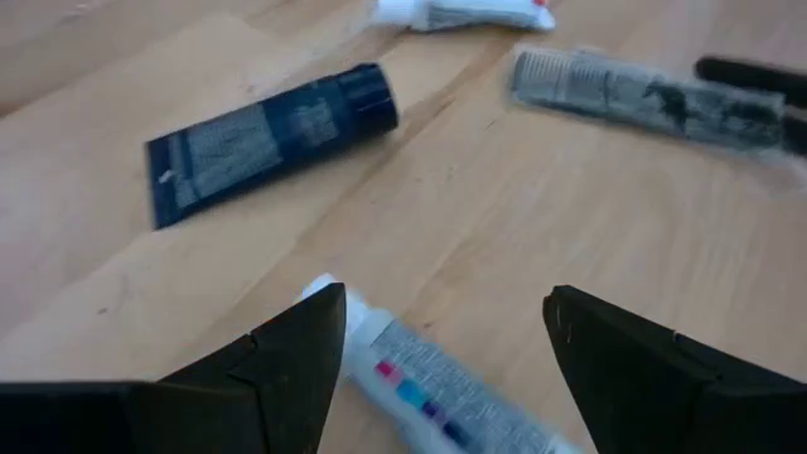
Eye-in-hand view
How far is the dark blue tube at (264,126) beyond where the jaws currently end, along the gripper axis (millimeters)?
Answer:
78
Say whether the arm needs to shift left or right to align with the dark blue tube at (264,126).
Answer:
left
in gripper frame, up/down to the dark blue tube at (264,126) (millimeters)? Count down as positive.
Answer:
-36
